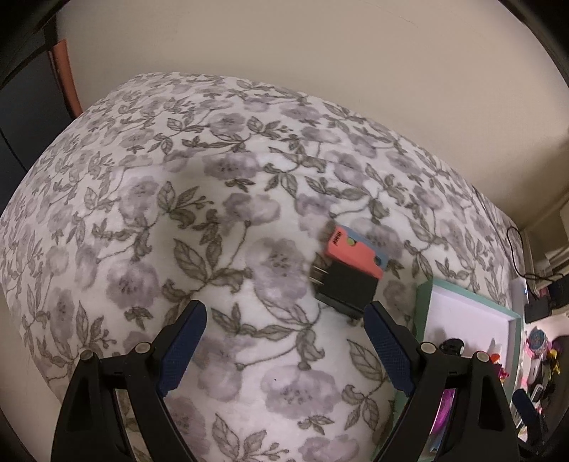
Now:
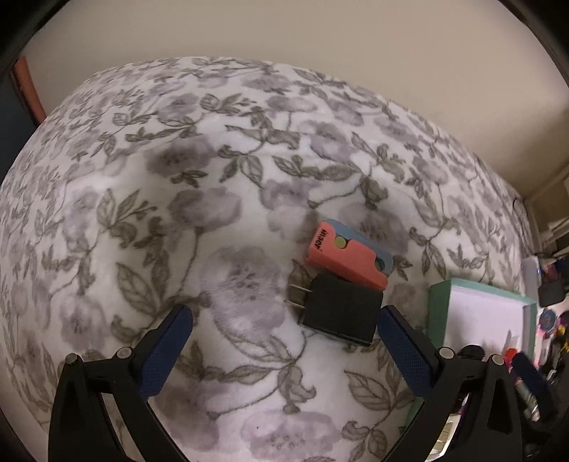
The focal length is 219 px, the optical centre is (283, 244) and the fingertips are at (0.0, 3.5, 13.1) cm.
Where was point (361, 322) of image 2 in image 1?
[363, 298]
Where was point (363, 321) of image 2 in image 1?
[364, 297]
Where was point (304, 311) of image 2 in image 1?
[322, 286]
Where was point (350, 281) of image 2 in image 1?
[356, 269]
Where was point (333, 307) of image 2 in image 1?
[343, 284]
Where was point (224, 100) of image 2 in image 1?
[266, 125]
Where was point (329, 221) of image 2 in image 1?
[343, 227]
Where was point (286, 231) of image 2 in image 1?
[311, 231]
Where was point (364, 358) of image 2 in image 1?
[363, 332]
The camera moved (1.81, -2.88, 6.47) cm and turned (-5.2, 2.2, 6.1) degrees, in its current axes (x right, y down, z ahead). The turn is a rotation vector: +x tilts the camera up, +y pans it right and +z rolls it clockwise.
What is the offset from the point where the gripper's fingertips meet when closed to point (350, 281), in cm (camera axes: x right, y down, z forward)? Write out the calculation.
Same point in image 1: (356, 269)
Lens distortion: small
With the camera's turn undone = (356, 269) rotated by (5.2, -2.2, -6.1) degrees = (348, 242)
Parallax in y = 242 - 281 = -39 px
Pixels from centre = 242 - 244 = -2 px
Depth = (focal length · move down - pixels from centre · move ahead) / parallax = (219 · (-2.88) - (-2) · 6.47) / (-39) = (-630.72 - (-12.94)) / (-39) = -617.78 / (-39) = 15.8 cm
Right of the camera ≈ 5.0 cm
Down from the camera ≈ 2.8 cm
Offset = (right, down, depth) - fingertips = (5.0, 2.8, 15.8) - (0.0, 3.5, 13.1) = (5.0, -0.7, 2.7) cm
If I closed now, would that point be between the fingertips? no
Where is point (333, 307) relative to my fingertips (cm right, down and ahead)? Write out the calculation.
Same point in image 1: (343, 284)
Lens distortion: small
With the camera's turn undone = (343, 284) rotated by (5.2, -2.2, -6.1) degrees = (336, 257)
Parallax in y = 257 - 307 = -50 px
Pixels from centre = 257 - 244 = 13 px
Depth = (focal length · move down - pixels from centre · move ahead) / parallax = (219 · (-2.88) - 13 · 6.47) / (-50) = (-630.72 - 84.11) / (-50) = -714.83 / (-50) = 14.3 cm
Right of the camera ≈ 3.4 cm
Down from the camera ≈ 4.3 cm
Offset = (right, down, depth) - fingertips = (3.4, 4.3, 14.3) - (0.0, 3.5, 13.1) = (3.4, 0.8, 1.2) cm
If I closed now, would that point be between the fingertips? maybe
